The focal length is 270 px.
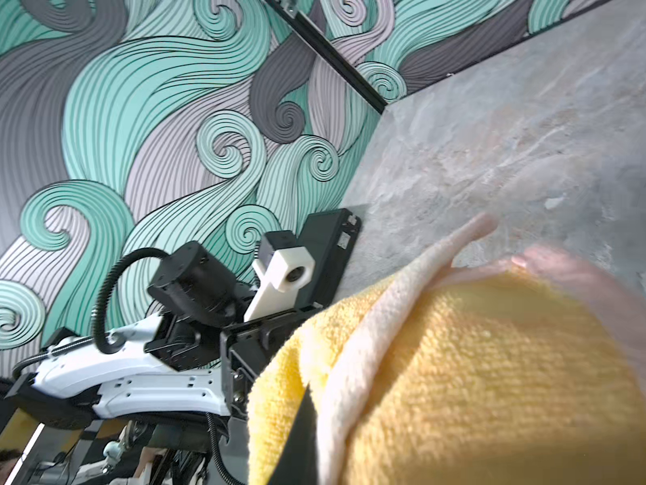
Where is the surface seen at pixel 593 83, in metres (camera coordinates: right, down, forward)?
(0.371, -0.203, 0.350)

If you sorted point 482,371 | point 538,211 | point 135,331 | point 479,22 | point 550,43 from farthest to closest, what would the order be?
1. point 479,22
2. point 550,43
3. point 135,331
4. point 538,211
5. point 482,371

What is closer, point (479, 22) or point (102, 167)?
point (479, 22)

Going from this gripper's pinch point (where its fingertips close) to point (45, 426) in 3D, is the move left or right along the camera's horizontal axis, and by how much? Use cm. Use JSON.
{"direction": "left", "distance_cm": 38.2}

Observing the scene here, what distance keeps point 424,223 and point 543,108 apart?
237 mm

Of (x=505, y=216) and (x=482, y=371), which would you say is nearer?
(x=482, y=371)

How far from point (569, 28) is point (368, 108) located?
53.0 centimetres

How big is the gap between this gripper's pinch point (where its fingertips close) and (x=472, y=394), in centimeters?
4.5

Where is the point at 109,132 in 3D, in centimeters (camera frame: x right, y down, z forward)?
(-45.7, -22.0, 60.6)

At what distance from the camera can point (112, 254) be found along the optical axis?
630 mm

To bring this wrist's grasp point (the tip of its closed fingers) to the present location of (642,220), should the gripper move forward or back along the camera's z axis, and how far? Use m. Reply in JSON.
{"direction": "forward", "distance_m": 0.157}

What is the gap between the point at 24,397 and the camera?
363 millimetres

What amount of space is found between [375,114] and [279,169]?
1.243ft

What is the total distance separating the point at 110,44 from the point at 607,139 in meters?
0.881

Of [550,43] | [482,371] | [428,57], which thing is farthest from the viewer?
[428,57]

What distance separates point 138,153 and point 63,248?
236 mm

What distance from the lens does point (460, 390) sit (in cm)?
6.2

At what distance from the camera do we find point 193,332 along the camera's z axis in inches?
12.78

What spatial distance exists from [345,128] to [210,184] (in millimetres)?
436

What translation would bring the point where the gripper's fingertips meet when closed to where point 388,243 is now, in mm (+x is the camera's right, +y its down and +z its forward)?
(125, -49, 451)

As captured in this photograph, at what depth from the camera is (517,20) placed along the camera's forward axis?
19.23 inches

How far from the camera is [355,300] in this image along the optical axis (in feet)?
0.275

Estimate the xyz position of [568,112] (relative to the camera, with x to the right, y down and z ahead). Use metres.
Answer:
(0.344, -0.170, 0.362)

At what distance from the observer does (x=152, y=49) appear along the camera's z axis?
2.048ft

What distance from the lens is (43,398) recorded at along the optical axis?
1.221 feet

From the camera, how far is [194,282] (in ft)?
0.936

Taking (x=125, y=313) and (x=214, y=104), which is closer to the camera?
(x=125, y=313)
